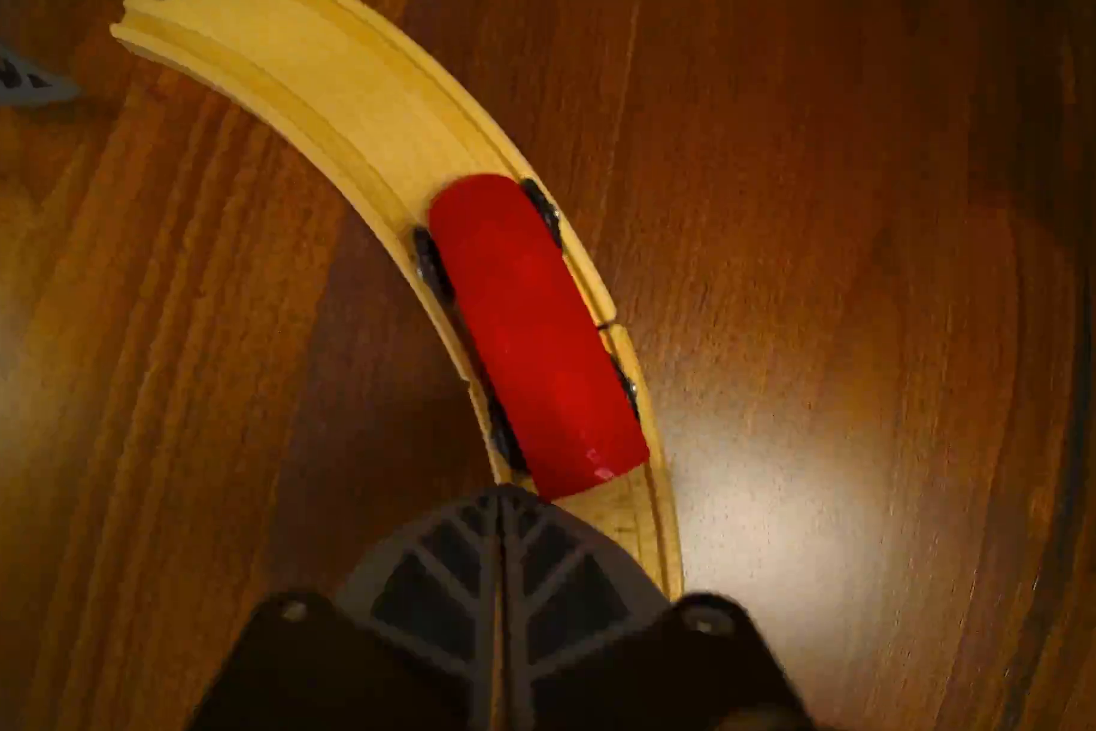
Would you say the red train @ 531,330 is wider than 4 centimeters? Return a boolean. False
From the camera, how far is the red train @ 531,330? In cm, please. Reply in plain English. From the viewpoint of this photo, the red train @ 531,330 is 11.6 centimeters away.
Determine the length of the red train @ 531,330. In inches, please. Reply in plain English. At its longest, the red train @ 531,330 measures roughly 2.8 inches.
